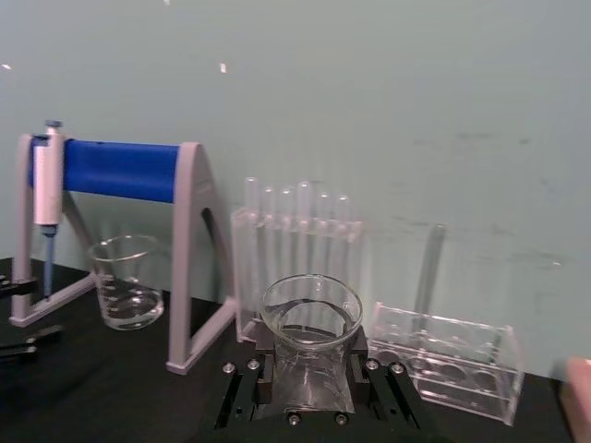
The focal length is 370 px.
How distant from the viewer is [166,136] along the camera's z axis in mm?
533

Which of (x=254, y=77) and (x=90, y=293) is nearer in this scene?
(x=254, y=77)

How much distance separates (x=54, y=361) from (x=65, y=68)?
0.431 metres

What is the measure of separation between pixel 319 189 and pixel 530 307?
0.942 ft

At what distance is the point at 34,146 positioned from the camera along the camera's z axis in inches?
19.45

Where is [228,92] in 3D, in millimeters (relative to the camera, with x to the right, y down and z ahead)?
(-85, -169, 474)

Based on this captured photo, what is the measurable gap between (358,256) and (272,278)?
13.8 centimetres

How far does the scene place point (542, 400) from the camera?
0.408 metres

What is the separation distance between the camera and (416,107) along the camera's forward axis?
397 millimetres

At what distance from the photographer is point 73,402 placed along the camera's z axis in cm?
40.0

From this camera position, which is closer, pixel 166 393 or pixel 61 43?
pixel 166 393

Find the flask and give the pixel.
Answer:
[312, 343]

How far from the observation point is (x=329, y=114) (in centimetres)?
43.5

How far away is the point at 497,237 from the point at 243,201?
1.073 feet

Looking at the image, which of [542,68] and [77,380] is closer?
[542,68]

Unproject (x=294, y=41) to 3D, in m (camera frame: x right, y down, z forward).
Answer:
(0.001, -0.210, 0.423)

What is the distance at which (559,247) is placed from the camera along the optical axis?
15.35 inches

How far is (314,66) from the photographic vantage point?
0.423 m
